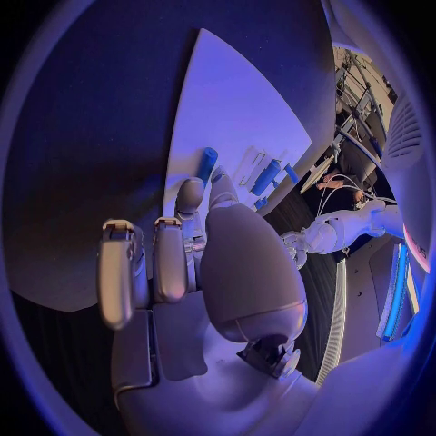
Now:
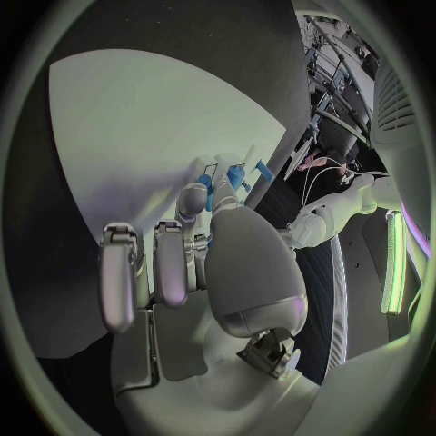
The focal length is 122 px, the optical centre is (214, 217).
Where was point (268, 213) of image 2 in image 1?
[279, 221]
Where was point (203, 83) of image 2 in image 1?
[270, 94]
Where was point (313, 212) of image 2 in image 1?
[327, 222]
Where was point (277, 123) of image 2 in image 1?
[306, 134]
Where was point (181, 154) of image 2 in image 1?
[244, 138]
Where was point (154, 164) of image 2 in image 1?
[228, 138]
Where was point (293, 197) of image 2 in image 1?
[307, 211]
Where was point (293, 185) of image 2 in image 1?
[308, 201]
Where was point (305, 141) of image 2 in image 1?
[326, 158]
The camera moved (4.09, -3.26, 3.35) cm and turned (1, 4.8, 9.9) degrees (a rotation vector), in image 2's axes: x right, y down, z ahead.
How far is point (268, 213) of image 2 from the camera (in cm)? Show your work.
Same point in image 1: (279, 221)
Lens distortion: too large to triangulate
Depth by eye ≈ 162.1 cm
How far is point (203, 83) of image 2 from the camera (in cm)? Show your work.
Same point in image 1: (270, 94)
Lens distortion: too large to triangulate
Depth by eye ≈ 6.9 cm
